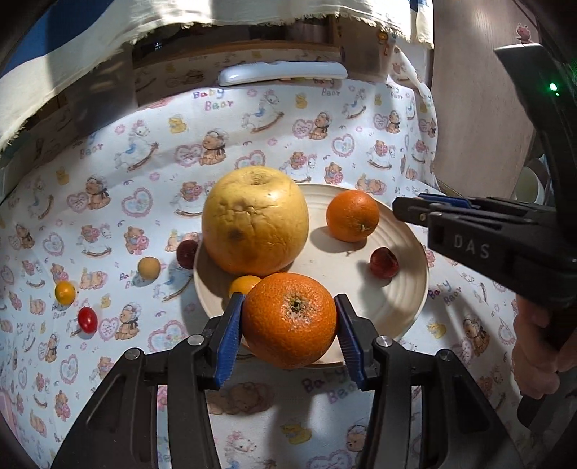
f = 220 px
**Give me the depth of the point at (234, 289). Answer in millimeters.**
150 millimeters

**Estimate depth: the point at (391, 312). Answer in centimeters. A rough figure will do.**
15 centimeters

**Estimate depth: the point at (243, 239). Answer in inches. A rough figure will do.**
6 inches

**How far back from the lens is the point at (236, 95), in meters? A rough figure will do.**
0.18 meters

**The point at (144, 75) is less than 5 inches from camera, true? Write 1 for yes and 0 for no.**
0

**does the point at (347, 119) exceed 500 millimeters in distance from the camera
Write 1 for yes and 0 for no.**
0

